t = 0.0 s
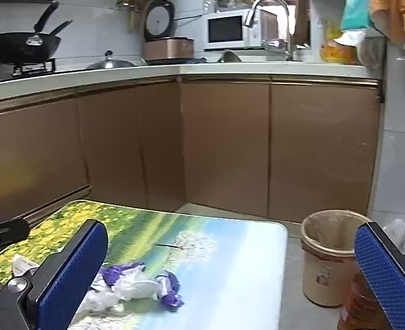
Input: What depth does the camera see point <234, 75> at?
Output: about 47.6 inches
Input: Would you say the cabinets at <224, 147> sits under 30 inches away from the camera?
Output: no
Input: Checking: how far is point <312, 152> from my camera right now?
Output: about 45.1 inches
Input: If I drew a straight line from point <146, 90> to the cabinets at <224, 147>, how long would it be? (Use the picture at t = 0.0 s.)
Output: about 17.4 inches
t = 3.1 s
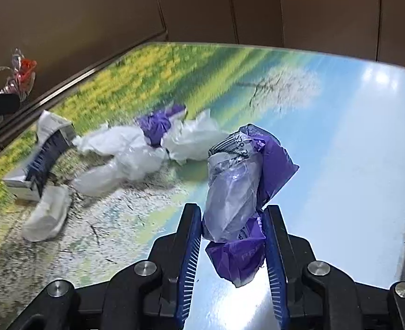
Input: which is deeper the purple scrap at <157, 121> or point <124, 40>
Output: point <124, 40>
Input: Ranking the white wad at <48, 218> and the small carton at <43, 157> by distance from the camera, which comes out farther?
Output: the small carton
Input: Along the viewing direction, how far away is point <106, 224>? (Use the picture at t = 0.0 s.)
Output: about 26.0 inches
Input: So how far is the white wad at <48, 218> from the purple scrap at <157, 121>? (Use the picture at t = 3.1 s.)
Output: about 6.4 inches
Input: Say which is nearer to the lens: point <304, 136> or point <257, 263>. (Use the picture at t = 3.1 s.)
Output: point <257, 263>
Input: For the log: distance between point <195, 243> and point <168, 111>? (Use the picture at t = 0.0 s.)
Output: about 33.5 inches
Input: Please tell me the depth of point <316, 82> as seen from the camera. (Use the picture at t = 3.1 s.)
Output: about 14.6 inches
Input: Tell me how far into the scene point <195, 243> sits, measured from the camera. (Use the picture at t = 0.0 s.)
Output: about 22.9 inches
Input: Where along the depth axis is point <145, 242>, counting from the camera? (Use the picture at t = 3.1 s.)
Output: about 9.9 inches
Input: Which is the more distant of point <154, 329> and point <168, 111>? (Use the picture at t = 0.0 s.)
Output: point <168, 111>
